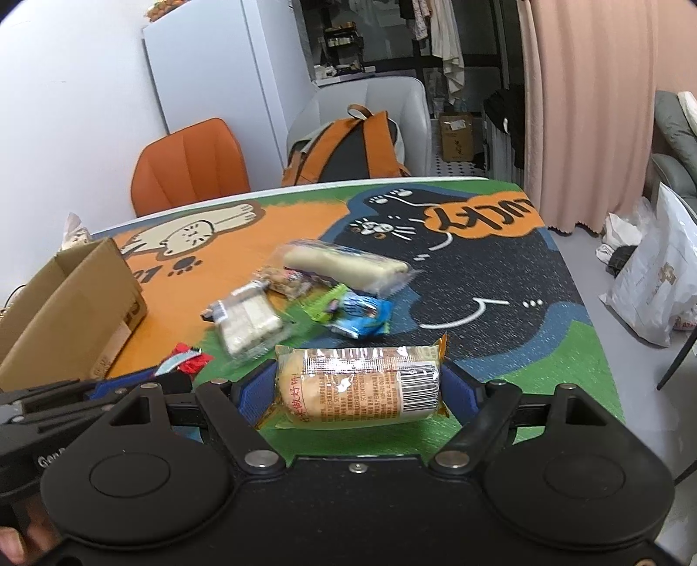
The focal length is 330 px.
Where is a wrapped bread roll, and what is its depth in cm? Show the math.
Pixel: (360, 383)
Edges: (277, 390), (439, 385)
Size in pixels = √((439 − 277)² + (390 − 385)²) = 162 px
Physical size ≈ 6.5 cm
Distance = focal length × physical size / size in pixels = 330 × 6.5 / 162 = 13.2 cm
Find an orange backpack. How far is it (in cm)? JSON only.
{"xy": [349, 144], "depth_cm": 78.1}
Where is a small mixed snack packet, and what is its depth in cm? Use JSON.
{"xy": [283, 279], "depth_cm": 29.7}
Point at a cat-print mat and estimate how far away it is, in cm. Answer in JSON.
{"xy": [479, 270], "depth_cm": 28.8}
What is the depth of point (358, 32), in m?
2.397
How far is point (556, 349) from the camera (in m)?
0.201
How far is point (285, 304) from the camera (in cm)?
29.6
